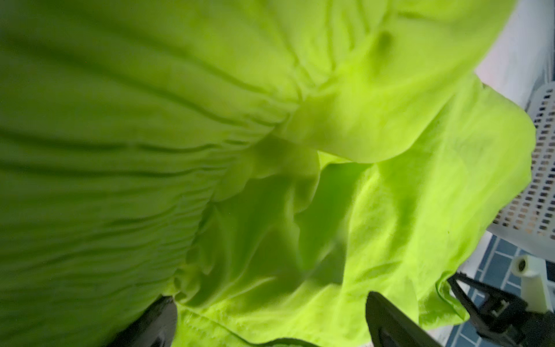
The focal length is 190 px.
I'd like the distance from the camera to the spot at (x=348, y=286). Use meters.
About 0.154 m.
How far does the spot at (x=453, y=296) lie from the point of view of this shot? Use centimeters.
About 32.4 cm.
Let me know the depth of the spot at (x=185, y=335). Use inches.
About 4.2 in.
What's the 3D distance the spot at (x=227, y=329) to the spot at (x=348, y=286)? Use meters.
About 0.096 m.
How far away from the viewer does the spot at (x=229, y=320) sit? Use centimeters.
About 10.7 cm.
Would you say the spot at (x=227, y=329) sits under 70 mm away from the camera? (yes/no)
No.
